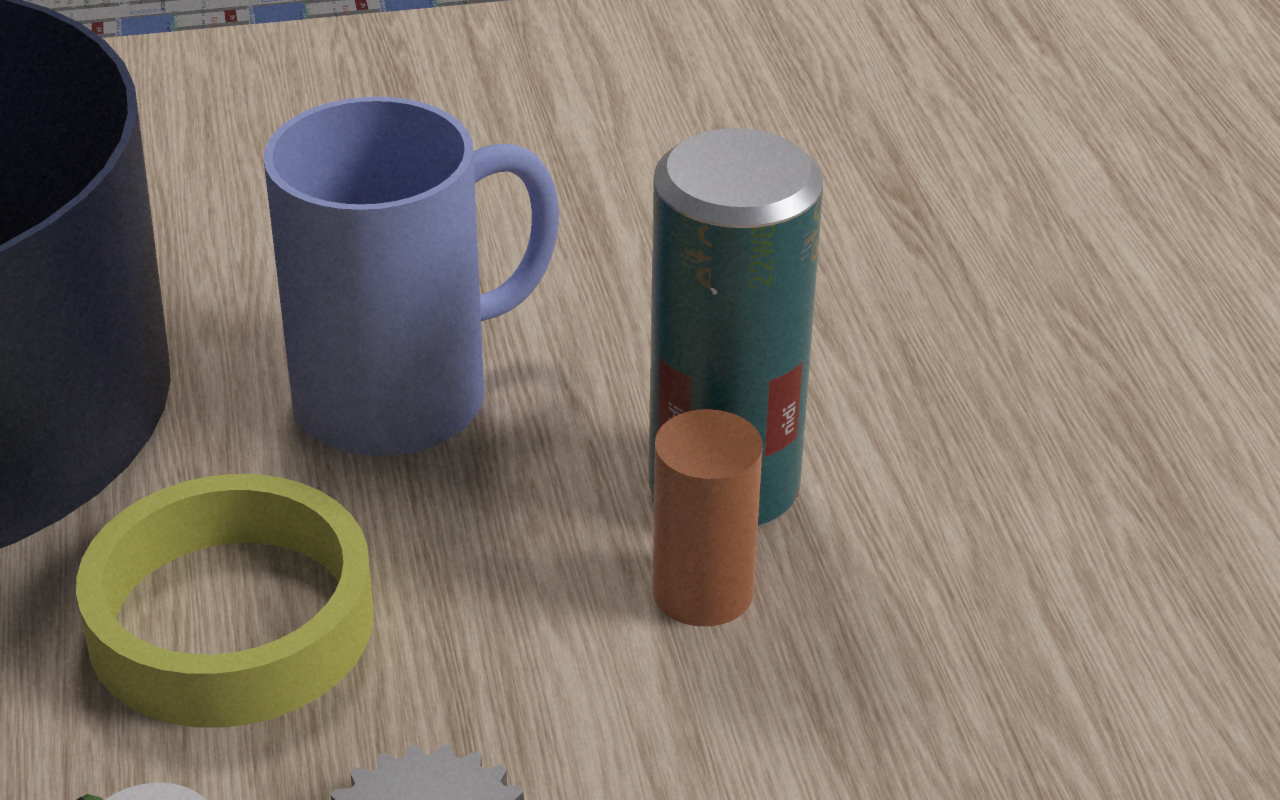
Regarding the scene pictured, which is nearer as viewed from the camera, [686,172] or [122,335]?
[686,172]

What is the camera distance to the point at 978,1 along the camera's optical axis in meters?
1.035

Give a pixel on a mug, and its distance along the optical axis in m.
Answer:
[390, 268], 0.721 m

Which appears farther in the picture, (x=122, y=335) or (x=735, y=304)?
(x=122, y=335)

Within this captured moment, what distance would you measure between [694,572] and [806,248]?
4.30 inches

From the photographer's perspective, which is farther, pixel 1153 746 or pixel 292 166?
pixel 292 166

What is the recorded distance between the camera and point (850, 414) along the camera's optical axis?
79.2 centimetres

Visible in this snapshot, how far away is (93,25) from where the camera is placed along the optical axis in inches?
105.44

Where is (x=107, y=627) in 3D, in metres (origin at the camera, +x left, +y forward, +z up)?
(0.165, 0.670, -0.070)

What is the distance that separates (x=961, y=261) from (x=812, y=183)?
0.696ft

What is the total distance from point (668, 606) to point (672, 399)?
68 mm

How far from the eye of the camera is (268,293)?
0.846m

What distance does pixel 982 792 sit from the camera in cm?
65.3

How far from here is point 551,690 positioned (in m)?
0.684

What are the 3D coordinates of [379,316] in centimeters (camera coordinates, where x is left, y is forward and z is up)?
(8.8, 73.3, 2.8)

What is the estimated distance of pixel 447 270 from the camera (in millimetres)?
735

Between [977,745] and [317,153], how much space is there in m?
0.306

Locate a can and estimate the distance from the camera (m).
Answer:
(736, 293), 0.673 m

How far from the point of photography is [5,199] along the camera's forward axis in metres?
0.849
